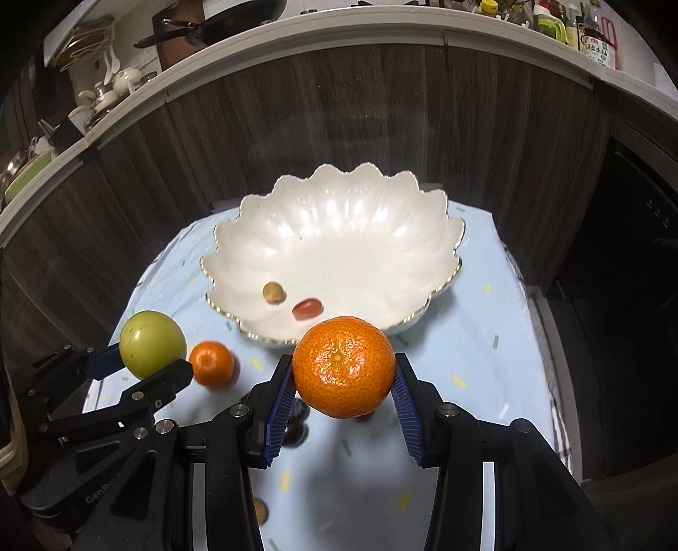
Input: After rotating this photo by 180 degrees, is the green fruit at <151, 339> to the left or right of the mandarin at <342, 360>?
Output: right
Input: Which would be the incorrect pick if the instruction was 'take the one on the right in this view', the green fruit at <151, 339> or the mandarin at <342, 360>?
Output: the green fruit
